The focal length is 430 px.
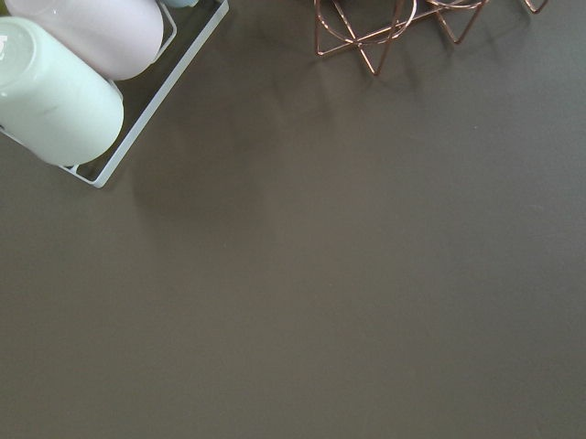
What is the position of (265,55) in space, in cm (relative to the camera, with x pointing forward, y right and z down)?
(38.0, -2.5, -14.9)

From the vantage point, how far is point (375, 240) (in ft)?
1.191

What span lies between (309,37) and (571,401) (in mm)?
384

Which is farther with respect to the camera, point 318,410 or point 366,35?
point 366,35

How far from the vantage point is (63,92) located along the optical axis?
0.771 feet

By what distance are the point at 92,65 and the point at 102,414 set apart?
0.867 ft

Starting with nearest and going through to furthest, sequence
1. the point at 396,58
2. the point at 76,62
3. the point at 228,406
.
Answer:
the point at 76,62 → the point at 228,406 → the point at 396,58

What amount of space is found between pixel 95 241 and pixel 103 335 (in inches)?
3.03

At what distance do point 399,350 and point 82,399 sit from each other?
259 millimetres

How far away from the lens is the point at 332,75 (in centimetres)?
37.9

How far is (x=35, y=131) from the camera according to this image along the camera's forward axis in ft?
0.798

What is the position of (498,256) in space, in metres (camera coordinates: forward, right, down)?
(0.365, 0.176, 0.030)

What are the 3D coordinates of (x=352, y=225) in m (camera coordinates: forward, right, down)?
(0.364, 0.050, 0.003)

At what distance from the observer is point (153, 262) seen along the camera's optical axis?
1.165ft

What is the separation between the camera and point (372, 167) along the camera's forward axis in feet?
1.215

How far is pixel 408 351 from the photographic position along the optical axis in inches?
13.90

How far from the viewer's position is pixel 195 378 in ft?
1.132

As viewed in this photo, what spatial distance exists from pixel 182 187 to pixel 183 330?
120 mm

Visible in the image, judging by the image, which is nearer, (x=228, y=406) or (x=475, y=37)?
(x=228, y=406)

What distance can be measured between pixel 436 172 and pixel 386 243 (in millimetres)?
77

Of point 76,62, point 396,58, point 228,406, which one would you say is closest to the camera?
point 76,62

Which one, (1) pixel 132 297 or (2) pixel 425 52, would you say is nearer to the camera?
(1) pixel 132 297

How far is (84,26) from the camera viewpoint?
0.788ft
